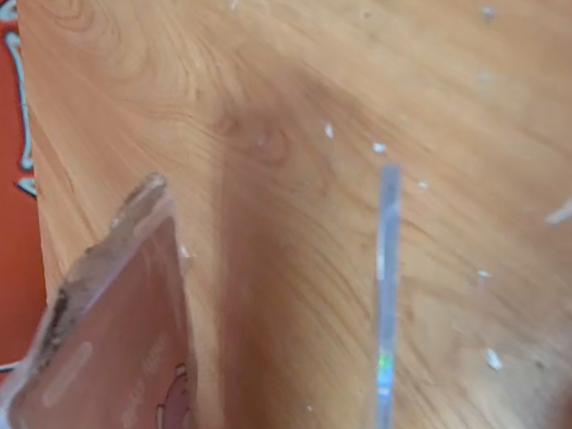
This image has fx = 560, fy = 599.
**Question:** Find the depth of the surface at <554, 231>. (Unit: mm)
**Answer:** 87mm

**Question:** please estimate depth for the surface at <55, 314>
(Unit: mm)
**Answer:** 138mm

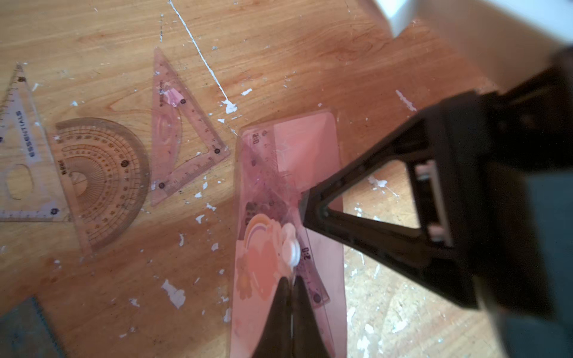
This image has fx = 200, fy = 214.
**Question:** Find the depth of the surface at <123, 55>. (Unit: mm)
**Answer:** 175mm

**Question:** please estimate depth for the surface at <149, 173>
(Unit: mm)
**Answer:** 154mm

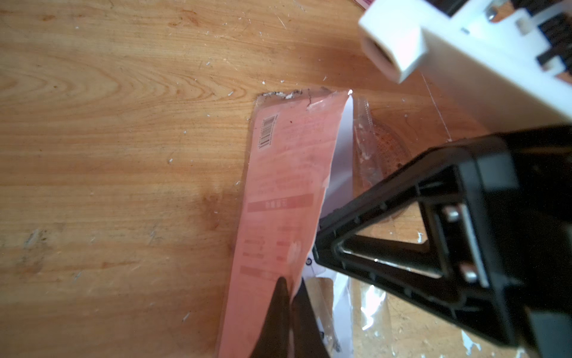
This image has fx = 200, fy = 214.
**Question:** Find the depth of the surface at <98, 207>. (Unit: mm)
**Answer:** 134mm

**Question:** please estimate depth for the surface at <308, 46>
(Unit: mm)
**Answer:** 218mm

